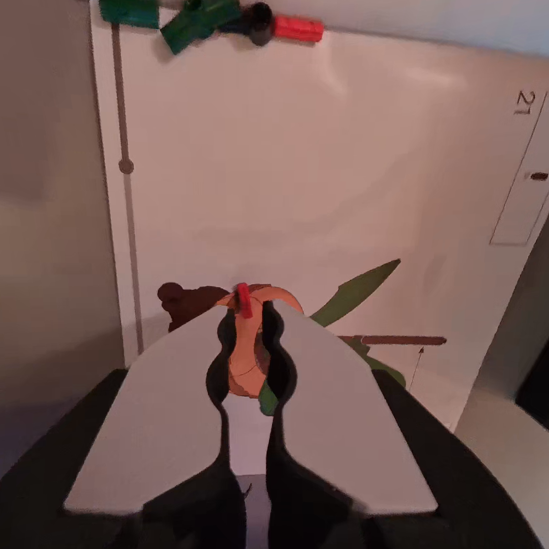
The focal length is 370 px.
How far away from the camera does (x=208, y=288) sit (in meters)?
0.15

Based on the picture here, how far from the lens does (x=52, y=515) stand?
53 mm

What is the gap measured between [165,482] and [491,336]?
0.18m

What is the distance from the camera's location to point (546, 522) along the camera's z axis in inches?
9.62

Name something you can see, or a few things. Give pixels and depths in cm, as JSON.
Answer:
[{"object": "open instruction booklet", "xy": [290, 184], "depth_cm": 14.7}, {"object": "black connector", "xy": [259, 22], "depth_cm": 12.6}, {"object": "small red pin", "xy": [244, 300], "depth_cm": 15.3}]

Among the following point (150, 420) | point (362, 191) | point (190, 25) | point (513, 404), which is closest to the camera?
point (150, 420)

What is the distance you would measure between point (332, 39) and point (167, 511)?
0.473 ft

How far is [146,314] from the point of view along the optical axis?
0.498 ft

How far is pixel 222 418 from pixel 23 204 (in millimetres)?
112

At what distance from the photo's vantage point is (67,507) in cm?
5.5

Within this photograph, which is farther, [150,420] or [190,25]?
[190,25]

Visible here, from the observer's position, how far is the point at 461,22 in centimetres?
13.7

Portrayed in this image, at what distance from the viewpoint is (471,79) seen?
0.15 m

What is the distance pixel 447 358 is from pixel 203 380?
0.476ft

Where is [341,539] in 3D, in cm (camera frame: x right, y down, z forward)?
(1.1, 4.2, 5.2)

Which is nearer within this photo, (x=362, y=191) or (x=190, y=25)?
(x=190, y=25)

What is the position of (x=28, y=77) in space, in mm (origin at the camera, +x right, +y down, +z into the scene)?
(-78, -59, 124)

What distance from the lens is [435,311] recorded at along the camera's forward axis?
0.575 feet
